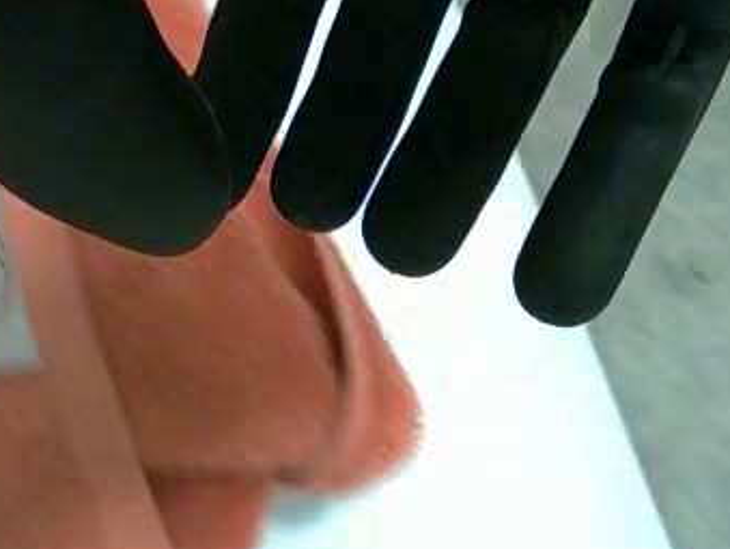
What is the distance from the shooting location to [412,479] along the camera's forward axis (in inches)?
13.77

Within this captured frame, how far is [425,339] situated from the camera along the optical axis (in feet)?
1.322

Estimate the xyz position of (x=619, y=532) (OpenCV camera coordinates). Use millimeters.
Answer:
(145, 148, 492)

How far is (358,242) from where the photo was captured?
0.391m

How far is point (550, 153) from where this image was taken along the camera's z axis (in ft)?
1.994

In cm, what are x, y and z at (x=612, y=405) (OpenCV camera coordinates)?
(16.1, 8.6, 56.5)

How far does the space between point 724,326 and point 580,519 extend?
16.5cm

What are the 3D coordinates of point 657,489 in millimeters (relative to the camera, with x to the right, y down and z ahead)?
(188, 139, 557)

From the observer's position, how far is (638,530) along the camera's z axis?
1.694ft

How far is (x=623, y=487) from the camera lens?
1.721 ft

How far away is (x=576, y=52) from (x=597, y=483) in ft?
0.958

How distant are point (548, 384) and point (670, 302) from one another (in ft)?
0.390

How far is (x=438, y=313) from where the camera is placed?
42.6cm

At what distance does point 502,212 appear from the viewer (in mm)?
547

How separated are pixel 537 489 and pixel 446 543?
0.318ft

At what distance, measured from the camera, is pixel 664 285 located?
0.559m
